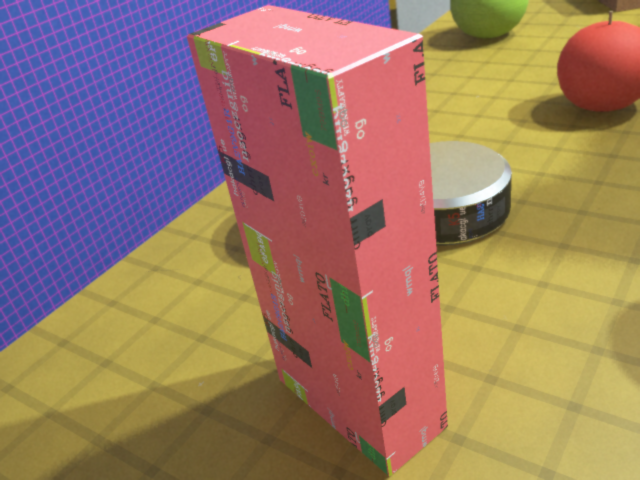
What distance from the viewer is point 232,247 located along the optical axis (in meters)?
0.450

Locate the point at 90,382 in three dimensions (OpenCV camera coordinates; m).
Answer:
(-0.128, 0.080, 0.361)

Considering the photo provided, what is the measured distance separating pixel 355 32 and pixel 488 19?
1.710ft

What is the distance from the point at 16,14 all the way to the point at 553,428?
504 millimetres

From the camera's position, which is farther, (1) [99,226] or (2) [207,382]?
(1) [99,226]

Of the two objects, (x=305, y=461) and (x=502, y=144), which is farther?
(x=502, y=144)

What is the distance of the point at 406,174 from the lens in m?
0.215

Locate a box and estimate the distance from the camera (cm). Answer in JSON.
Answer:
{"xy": [335, 214], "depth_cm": 21.2}

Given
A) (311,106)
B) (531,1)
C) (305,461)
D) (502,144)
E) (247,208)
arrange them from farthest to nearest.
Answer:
1. (531,1)
2. (502,144)
3. (305,461)
4. (247,208)
5. (311,106)

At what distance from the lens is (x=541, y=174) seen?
46.6 cm

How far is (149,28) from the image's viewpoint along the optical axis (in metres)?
0.642

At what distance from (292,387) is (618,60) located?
1.159 feet

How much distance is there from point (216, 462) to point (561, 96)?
43.6 centimetres

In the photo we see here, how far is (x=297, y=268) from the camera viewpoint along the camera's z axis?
25.5cm

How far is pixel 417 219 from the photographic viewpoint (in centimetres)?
22.8

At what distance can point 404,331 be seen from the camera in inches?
9.77

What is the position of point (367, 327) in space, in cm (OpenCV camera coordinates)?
(1.7, 3.2, 23.2)

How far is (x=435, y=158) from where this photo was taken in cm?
43.8
